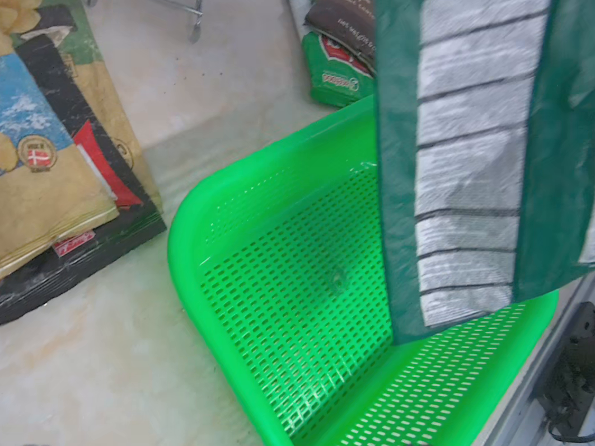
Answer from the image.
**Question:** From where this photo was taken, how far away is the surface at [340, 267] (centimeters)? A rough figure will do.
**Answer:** ~42 cm

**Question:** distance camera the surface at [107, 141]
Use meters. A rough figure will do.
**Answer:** ~0.31 m

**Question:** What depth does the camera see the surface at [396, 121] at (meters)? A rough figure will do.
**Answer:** ~0.22 m

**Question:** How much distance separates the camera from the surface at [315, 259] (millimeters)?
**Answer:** ~406 mm

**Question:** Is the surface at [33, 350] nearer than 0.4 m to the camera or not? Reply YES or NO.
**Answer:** YES

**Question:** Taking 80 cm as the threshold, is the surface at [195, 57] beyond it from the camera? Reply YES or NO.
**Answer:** NO

